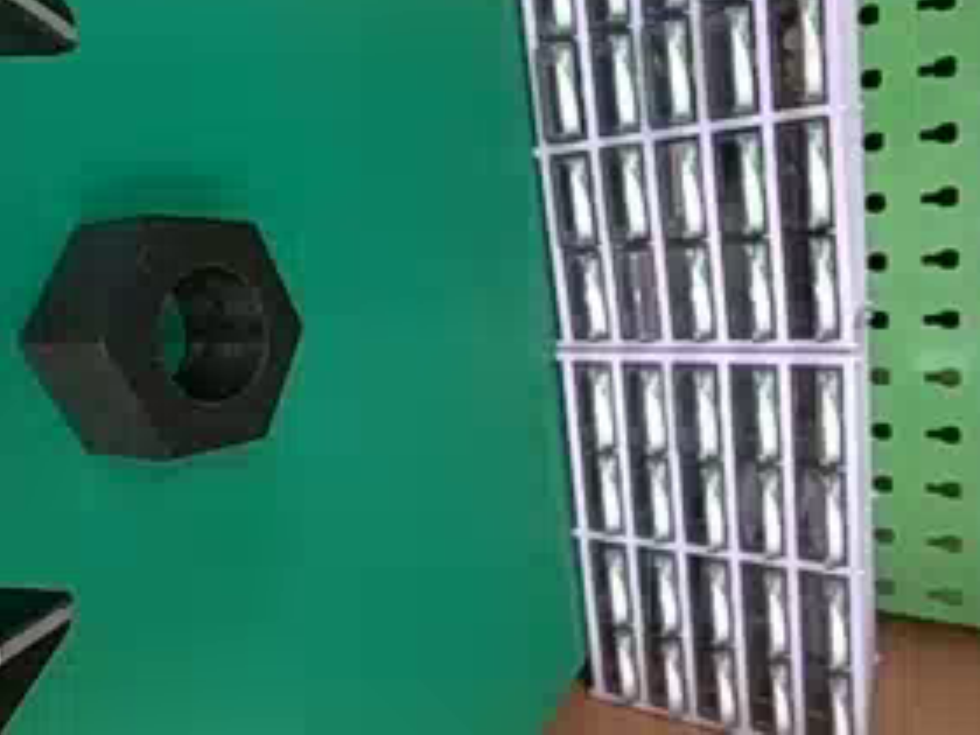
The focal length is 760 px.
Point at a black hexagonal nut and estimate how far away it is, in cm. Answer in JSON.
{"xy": [155, 271], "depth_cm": 25.8}
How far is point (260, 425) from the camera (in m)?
0.299
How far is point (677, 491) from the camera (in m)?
0.605
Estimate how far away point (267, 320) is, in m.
0.301
